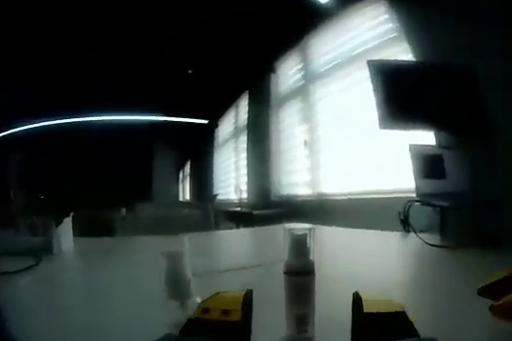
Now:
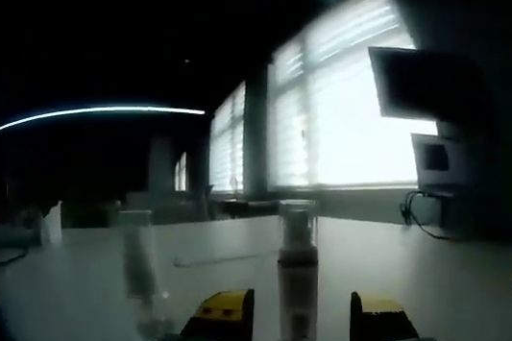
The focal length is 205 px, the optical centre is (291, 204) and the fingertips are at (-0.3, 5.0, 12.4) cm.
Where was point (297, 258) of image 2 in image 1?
[299, 270]
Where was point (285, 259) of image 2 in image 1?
[290, 271]
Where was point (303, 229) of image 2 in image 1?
[303, 247]
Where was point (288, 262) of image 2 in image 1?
[292, 272]
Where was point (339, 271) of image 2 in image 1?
[339, 275]
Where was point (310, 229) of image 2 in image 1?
[309, 247]
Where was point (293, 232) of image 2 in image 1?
[296, 250]
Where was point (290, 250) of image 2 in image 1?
[294, 263]
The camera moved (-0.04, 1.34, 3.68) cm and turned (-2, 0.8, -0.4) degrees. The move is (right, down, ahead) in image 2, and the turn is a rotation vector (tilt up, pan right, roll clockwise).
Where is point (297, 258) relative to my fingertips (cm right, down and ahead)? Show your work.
Same point in image 1: (299, 270)
Lens distortion: small
Without the rotation = (299, 270) rotated by (2, -0.8, 0.4) degrees = (296, 262)
Parallax in y = 262 - 258 = 4 px, too small to triangulate
Depth ≈ 13.4 cm
Right of the camera = (x - centre x) * depth / focal length = (297 - 291) * 13.4 / 205 = 0.4 cm
Down from the camera = (y - centre y) * depth / focal length = (258 - 204) * 13.4 / 205 = 3.5 cm
Offset = (right, down, depth) - fingertips = (0.4, 3.5, 13.4) - (-0.3, 5.0, 12.4) = (0.7, -1.5, 1.0) cm
Would the fingertips close on that exact spot? maybe
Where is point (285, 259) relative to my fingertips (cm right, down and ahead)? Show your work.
Same point in image 1: (290, 271)
Lens distortion: small
Without the rotation = (290, 271) rotated by (2, -0.8, 0.4) degrees = (287, 263)
Parallax in y = 263 - 259 = 4 px, too small to triangulate
Depth ≈ 13.5 cm
Right of the camera = (x - centre x) * depth / focal length = (285 - 291) * 13.5 / 205 = -0.4 cm
Down from the camera = (y - centre y) * depth / focal length = (259 - 204) * 13.5 / 205 = 3.6 cm
Offset = (right, down, depth) - fingertips = (-0.4, 3.6, 13.5) - (-0.3, 5.0, 12.4) = (-0.1, -1.4, 1.1) cm
Would the fingertips close on that exact spot? maybe
